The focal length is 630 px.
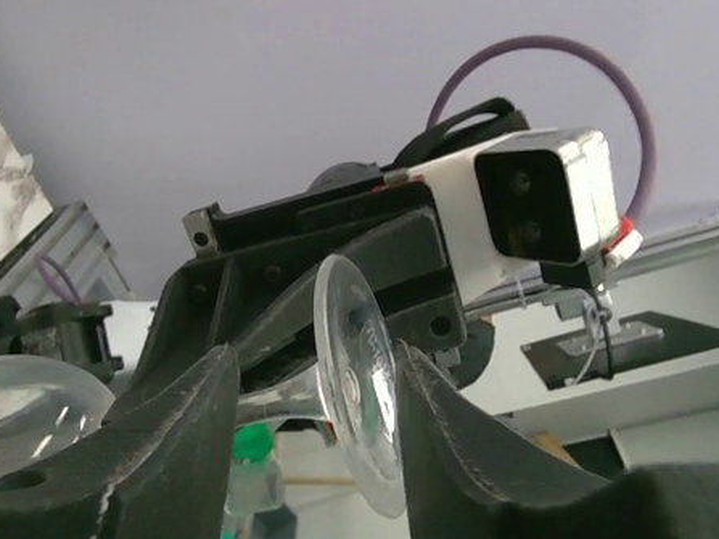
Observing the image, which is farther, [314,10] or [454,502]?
[314,10]

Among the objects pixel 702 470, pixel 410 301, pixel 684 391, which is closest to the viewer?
pixel 702 470

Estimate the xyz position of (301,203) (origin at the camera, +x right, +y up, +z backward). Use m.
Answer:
(-0.022, 0.025, -0.240)

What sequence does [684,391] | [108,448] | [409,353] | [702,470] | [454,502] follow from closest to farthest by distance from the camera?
1. [702,470]
2. [454,502]
3. [108,448]
4. [409,353]
5. [684,391]

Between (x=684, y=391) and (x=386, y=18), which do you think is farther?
(x=684, y=391)

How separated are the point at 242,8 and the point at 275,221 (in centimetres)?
52.8

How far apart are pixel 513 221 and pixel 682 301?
10.854ft

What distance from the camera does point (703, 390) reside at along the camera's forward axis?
2902 millimetres

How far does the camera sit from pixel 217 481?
117mm

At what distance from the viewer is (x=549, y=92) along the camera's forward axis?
728 mm

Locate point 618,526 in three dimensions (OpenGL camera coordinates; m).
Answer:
(0.014, -0.014, -0.035)

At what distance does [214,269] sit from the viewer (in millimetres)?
233

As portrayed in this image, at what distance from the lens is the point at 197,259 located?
0.239m

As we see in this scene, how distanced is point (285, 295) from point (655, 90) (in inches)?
26.25

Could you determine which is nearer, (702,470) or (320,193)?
(702,470)

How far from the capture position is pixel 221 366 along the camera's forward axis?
0.421 feet

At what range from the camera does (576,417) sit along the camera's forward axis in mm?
2985

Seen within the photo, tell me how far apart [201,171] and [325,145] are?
0.528 ft

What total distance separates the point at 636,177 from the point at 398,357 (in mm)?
734

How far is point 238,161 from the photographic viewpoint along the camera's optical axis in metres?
0.782

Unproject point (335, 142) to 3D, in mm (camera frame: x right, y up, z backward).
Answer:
(-30, 154, -766)

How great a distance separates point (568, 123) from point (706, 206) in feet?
0.712

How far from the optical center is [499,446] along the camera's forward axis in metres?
0.087
